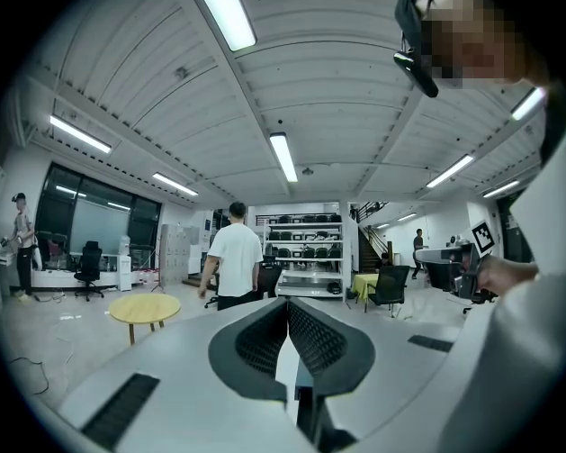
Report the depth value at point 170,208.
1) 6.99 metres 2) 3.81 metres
2
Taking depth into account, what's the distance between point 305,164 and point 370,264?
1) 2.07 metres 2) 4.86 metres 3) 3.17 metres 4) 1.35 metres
2
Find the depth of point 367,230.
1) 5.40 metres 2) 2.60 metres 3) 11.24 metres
1
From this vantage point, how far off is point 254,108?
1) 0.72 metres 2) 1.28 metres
2
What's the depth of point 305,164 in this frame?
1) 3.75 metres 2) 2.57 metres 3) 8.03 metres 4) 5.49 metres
2
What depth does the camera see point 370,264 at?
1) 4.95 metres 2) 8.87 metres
1
